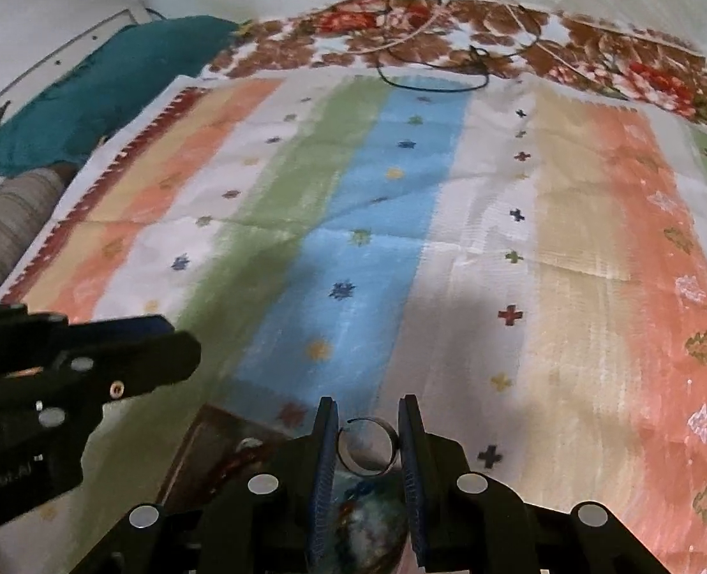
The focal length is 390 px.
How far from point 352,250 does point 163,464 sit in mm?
248

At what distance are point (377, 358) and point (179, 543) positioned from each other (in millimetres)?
238

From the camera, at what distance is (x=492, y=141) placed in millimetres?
446

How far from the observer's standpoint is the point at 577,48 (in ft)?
1.894

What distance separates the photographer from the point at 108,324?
12.4 centimetres

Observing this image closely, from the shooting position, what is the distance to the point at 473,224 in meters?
0.357

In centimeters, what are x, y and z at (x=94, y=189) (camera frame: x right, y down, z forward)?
(-45.2, -17.7, 56.3)

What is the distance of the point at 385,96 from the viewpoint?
1.831 feet

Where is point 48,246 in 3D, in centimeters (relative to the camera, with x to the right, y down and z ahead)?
(-49.1, -7.6, 48.9)

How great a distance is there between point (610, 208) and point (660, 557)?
34.0 cm

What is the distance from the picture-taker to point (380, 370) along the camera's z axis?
28.6 centimetres

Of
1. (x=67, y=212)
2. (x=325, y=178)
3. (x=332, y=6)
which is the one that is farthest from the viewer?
(x=332, y=6)

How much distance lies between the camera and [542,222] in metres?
0.349

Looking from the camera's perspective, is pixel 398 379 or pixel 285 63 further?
pixel 285 63

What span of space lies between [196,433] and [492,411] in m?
0.194

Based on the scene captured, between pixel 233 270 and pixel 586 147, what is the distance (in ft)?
1.495

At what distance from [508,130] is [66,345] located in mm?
513

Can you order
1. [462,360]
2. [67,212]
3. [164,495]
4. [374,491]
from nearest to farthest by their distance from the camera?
[164,495] < [374,491] < [462,360] < [67,212]

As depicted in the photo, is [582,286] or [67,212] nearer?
[582,286]

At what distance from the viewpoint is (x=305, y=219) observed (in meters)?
0.405

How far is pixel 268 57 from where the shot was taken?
29.40 inches

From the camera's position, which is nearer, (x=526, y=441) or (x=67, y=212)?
(x=526, y=441)

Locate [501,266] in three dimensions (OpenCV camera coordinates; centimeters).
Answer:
(12.7, -1.9, 32.3)
